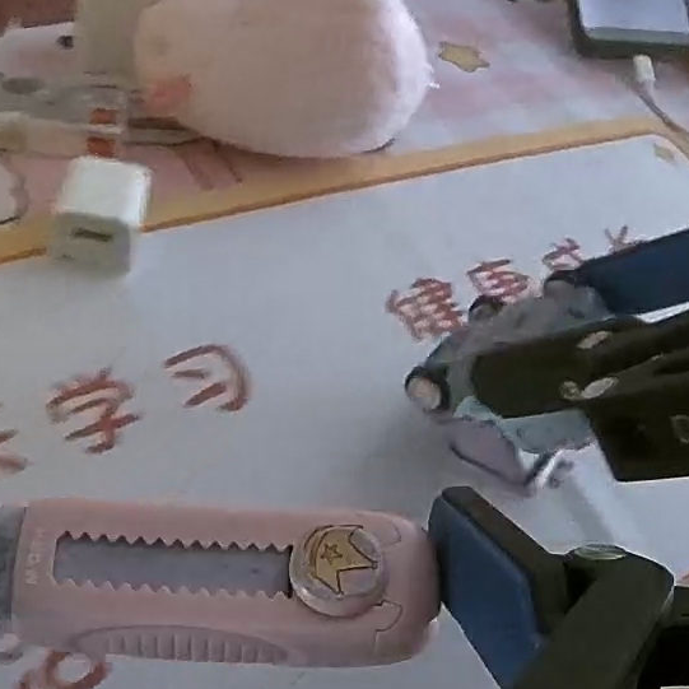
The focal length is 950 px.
Operator: Suppose a hand passes sideways just in front of the lens, blocking the pink plush toy later than the small white charger cube @ (97, 218). From which side, left or right, did it enter? Return JSON.
Robot: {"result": "left"}
Operator: Trimming the picture strip by strip from its top, does the small white charger cube @ (97, 218) survive longer than the pink plush toy? Return JSON.
Robot: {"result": "yes"}
Operator: If I drag the pink plush toy straight away from the small white charger cube @ (97, 218), which way does it move in the image, left or right? Return JSON.
Robot: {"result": "right"}
Operator: If a level laser beam moves downward across the image from its top, which of the pink plush toy or the small white charger cube @ (97, 218) does it cross first? Return JSON.
Robot: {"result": "the pink plush toy"}
